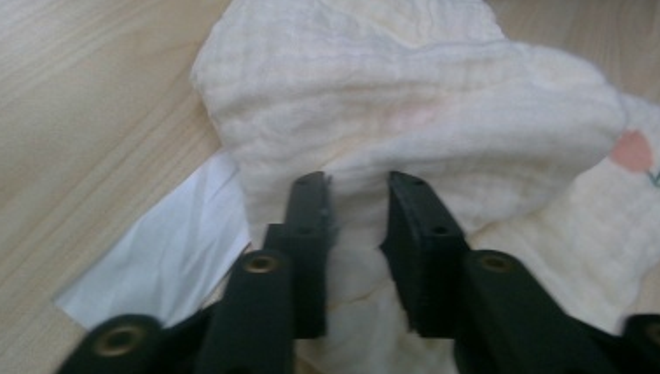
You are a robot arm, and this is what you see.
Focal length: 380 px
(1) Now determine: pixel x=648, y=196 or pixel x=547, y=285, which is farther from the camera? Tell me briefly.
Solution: Farther: pixel x=648, y=196
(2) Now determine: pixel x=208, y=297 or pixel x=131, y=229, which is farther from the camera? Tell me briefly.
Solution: Farther: pixel x=131, y=229
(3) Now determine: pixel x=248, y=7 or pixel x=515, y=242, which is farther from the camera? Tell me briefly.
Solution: Farther: pixel x=248, y=7
